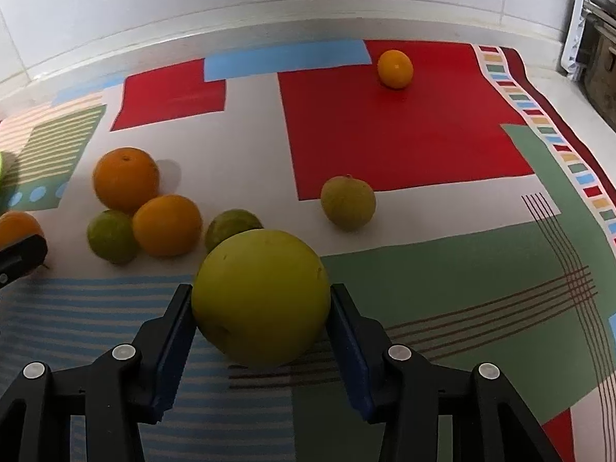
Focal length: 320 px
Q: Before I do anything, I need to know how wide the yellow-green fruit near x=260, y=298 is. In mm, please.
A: 44
